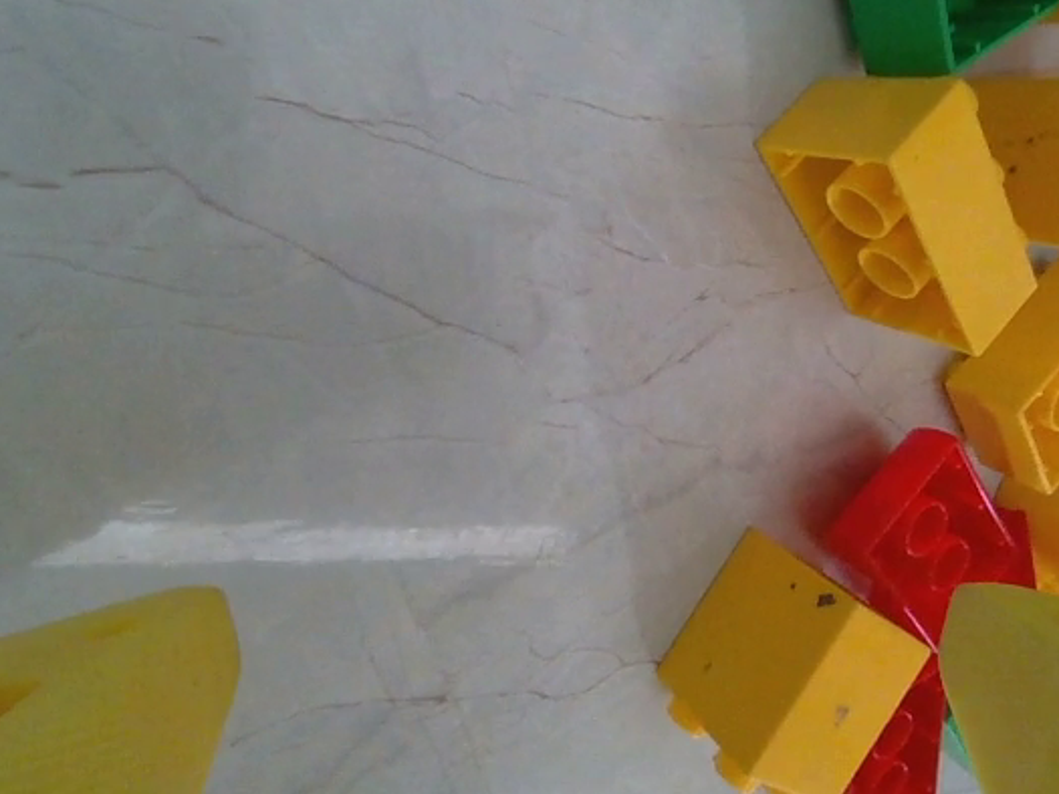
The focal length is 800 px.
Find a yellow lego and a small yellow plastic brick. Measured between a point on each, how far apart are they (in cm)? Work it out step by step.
Yellow lego: pixel (886, 174), depth ≈ 13.2 cm
Small yellow plastic brick: pixel (783, 668), depth ≈ 15.1 cm
Offset in the image plane ≈ 9.2 cm
Depth offset = 15.1 − 13.2 = 1.9 cm
Straight-line distance = √(offset in the image plane² + depth offset²) = √(9.2² + 1.9²) = 9.4 cm
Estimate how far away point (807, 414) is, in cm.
17.3
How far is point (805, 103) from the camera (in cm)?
14.6
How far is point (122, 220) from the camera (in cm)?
10.1
